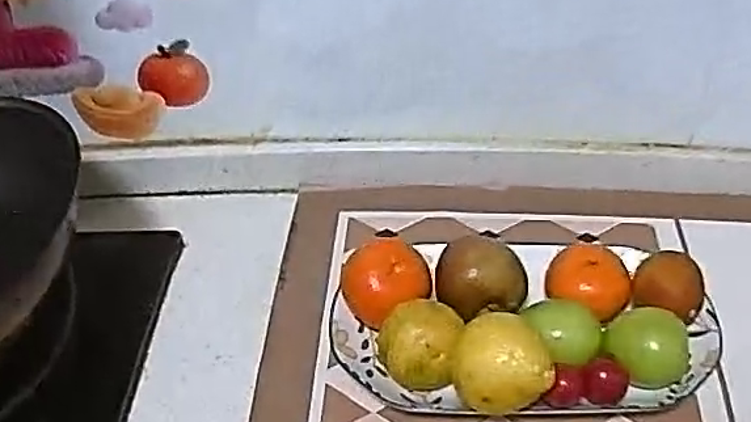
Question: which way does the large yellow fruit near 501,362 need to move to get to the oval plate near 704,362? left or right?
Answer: right

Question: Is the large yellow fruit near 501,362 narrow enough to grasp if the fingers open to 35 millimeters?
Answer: nope

